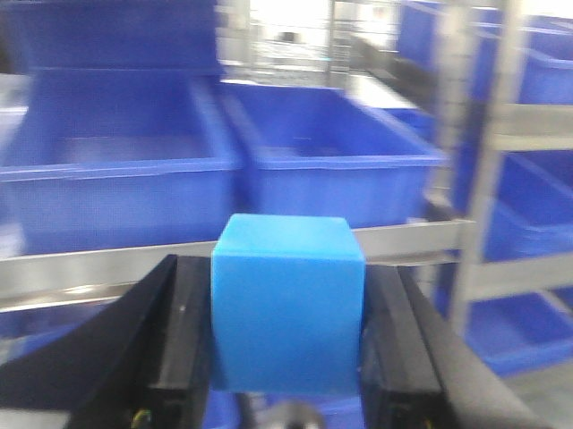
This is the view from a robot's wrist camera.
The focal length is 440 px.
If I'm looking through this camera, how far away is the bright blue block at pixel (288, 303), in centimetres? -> about 10.1 centimetres
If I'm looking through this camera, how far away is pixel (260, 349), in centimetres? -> about 10.6 centimetres
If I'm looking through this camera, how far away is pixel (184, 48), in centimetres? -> about 107.3 centimetres
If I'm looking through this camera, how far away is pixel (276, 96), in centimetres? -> about 114.2 centimetres
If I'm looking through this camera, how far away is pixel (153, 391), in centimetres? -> about 8.0 centimetres
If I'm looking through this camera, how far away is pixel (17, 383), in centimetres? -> about 6.2 centimetres
